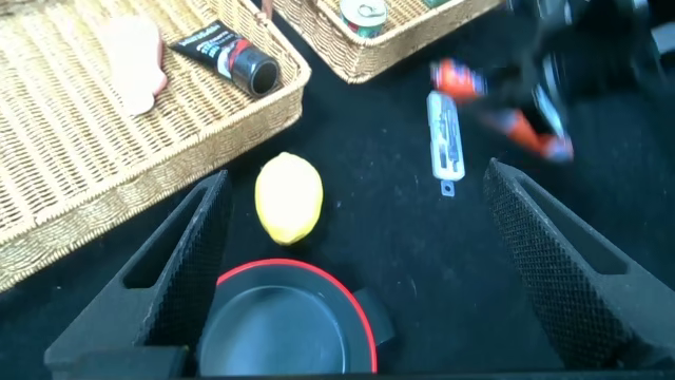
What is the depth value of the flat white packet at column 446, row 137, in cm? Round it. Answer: It's about 43 cm away.
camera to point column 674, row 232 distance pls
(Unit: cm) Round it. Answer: Roughly 43 cm.
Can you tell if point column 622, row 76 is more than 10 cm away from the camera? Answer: yes
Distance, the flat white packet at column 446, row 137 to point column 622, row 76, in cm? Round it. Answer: Looks like 20 cm.
